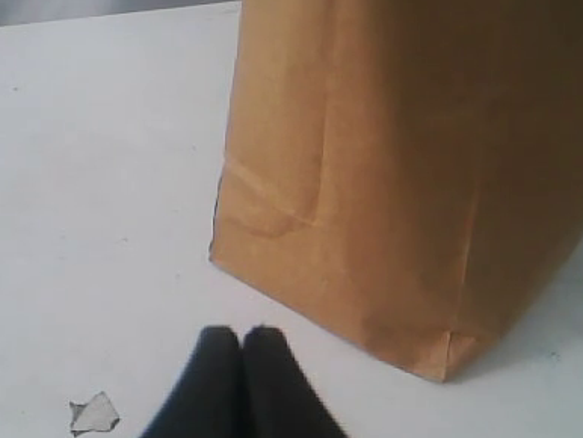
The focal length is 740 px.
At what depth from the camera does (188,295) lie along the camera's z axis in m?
0.394

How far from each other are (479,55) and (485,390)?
16.1 cm

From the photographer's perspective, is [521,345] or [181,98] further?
[181,98]

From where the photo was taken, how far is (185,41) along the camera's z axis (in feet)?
2.248

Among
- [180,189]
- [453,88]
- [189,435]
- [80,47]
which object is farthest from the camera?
[80,47]

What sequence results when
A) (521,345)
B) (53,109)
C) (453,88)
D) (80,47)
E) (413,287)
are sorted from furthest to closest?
(80,47) → (53,109) → (521,345) → (413,287) → (453,88)

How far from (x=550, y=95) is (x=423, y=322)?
0.370 feet

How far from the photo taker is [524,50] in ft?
0.974

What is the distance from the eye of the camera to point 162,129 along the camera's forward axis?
54.1 centimetres

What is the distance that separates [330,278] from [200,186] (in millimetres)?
158

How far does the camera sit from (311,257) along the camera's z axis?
1.165ft

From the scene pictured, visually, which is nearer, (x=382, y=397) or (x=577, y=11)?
(x=577, y=11)

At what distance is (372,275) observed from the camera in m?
0.339

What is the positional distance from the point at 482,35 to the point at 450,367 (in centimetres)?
15.4

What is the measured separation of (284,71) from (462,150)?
0.260 feet

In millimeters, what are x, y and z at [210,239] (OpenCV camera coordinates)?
(-48, 12, 437)

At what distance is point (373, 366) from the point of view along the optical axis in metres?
0.366

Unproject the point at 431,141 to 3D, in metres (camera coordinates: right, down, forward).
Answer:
(0.056, -0.031, 0.303)

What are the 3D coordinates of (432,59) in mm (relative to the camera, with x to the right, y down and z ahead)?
(53, -61, 286)

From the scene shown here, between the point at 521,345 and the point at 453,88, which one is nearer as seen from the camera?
the point at 453,88

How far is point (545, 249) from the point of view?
370 millimetres

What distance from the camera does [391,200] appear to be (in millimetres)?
315
